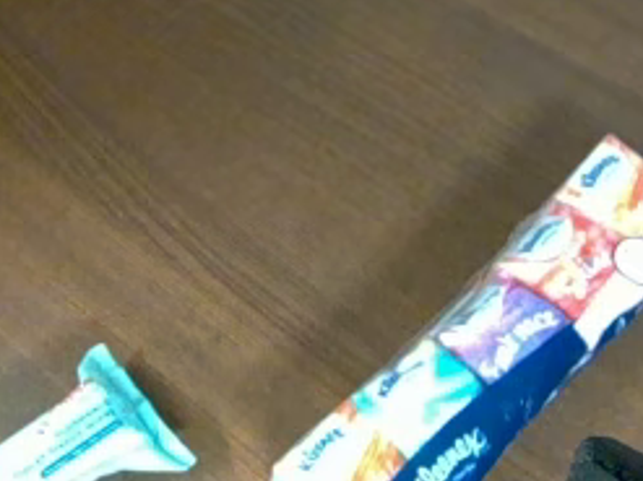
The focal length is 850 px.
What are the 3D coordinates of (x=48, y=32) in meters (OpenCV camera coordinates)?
(-0.197, -0.151, 0.583)

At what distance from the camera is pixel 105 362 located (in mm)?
469

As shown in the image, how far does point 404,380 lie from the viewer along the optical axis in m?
0.44

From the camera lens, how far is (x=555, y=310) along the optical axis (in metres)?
0.46

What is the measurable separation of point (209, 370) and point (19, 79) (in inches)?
9.83

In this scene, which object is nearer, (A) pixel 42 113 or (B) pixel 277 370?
(B) pixel 277 370

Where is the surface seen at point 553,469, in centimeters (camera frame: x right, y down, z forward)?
(11.9, 12.1, 48.9)

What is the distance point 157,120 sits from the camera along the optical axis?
1.834 feet

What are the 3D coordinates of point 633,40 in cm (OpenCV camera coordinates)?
(20.3, -13.4, 60.5)

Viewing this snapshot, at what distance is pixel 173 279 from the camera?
1.692 feet

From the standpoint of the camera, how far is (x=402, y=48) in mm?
593

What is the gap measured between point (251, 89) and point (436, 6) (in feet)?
0.47

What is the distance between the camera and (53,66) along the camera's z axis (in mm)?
572

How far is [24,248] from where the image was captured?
1.694ft

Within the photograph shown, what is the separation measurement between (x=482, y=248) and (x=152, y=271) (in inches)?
7.87

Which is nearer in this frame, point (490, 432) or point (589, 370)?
point (490, 432)

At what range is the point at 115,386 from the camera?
1.500 ft

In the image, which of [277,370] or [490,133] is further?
[490,133]

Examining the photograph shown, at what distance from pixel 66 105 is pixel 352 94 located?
19.5 centimetres

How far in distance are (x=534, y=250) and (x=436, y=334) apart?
0.232ft

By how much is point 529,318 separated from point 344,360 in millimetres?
107

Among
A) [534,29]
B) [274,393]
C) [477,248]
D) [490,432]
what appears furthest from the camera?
[534,29]

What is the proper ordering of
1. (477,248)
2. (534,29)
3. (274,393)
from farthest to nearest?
(534,29) → (477,248) → (274,393)
